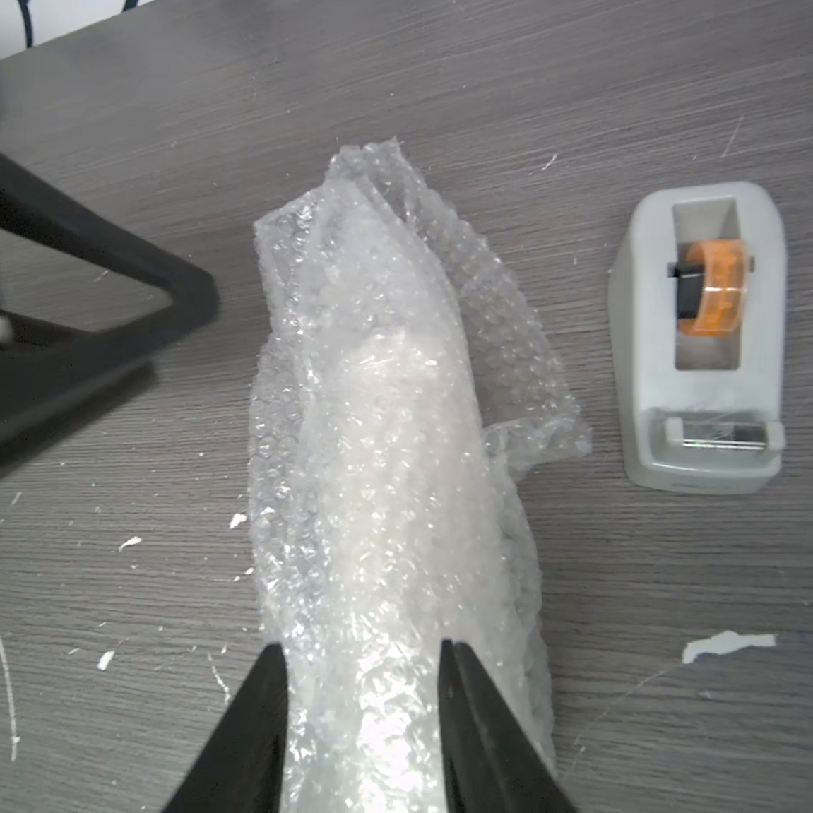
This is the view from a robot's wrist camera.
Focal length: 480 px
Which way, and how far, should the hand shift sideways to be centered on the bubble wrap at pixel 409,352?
0.4 in right
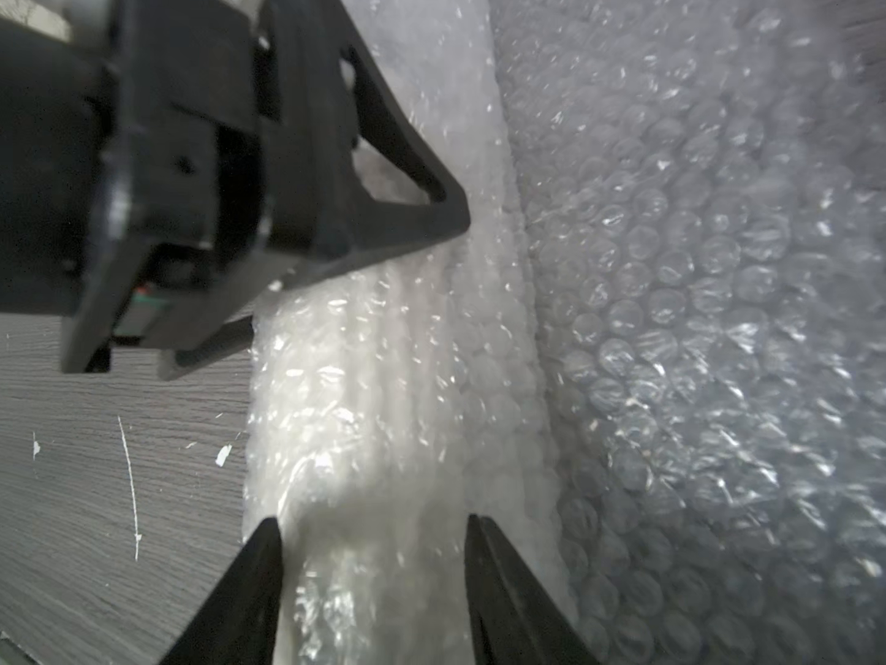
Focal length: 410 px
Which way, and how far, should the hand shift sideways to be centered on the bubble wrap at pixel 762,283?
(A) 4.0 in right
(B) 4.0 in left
(A) 4.0 in right
